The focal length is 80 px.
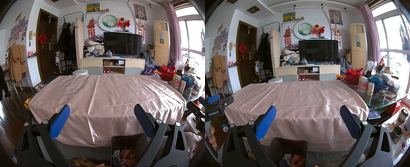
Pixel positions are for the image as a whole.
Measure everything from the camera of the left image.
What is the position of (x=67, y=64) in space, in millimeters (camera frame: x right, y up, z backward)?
(-1014, 518, -2062)

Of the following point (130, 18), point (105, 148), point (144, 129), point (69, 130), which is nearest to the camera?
point (144, 129)

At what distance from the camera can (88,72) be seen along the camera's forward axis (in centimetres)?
177.8

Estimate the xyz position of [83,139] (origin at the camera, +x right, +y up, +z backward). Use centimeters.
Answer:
(-10.1, -29.8, -33.0)

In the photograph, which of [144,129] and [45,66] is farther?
[45,66]

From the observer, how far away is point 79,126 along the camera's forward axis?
0.983 feet

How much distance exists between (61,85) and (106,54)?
5.173 feet

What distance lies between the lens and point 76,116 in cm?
28.9

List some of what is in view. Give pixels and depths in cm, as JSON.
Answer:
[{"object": "bare pink satin tablecloth", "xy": [115, 92], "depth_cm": 44.9}]

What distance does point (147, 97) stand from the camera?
0.379 metres

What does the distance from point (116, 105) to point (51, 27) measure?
286.6cm

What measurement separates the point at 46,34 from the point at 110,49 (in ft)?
6.504

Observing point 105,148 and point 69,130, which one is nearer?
point 69,130

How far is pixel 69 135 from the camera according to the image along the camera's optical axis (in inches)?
12.94

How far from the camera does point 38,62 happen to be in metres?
1.334

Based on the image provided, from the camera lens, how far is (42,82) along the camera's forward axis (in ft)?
4.935

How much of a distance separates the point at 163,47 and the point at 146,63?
718 millimetres

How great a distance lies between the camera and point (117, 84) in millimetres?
555
